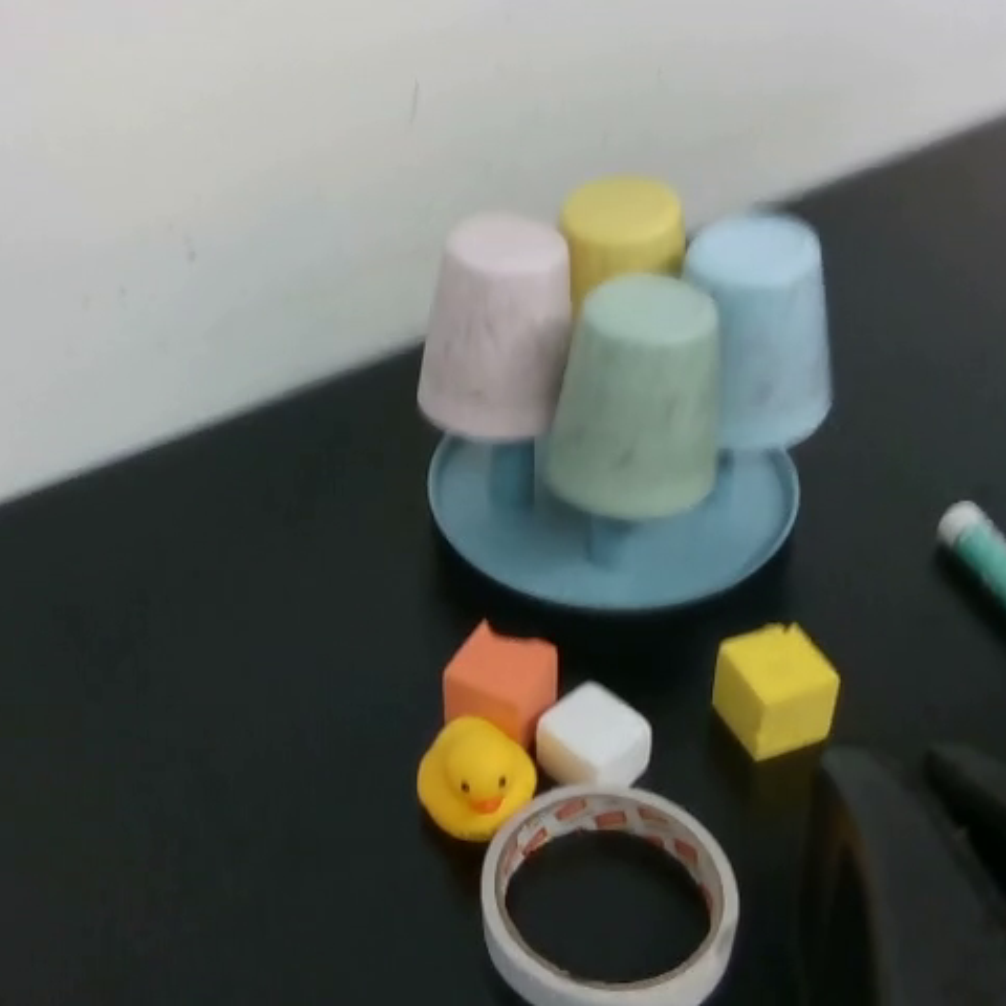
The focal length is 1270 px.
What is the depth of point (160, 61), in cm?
65.0
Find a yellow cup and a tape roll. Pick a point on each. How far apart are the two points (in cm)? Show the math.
Yellow cup: at (619, 221), depth ≈ 61.7 cm
Tape roll: at (573, 807), depth ≈ 50.1 cm
Gap in the image plane ≈ 26.0 cm
Depth gap = 61.7 - 50.1 = 11.6 cm
Total distance = √(gap in the image plane² + depth gap²) = √(26.0² + 11.6²) = 28.5 cm
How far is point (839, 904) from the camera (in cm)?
10.5
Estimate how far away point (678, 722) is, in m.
0.554
